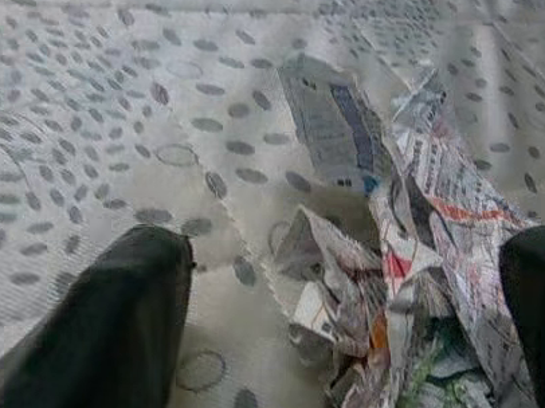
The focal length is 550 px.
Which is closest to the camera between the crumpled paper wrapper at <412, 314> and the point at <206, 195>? Looks like the crumpled paper wrapper at <412, 314>.
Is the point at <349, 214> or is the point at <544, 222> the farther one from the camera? The point at <544, 222> is farther.
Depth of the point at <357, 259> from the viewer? Estimated at 13.0 centimetres.
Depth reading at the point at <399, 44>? Maybe 23.1 centimetres.
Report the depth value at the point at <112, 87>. Close to 15.9 centimetres.
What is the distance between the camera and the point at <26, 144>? Around 13.7 centimetres.
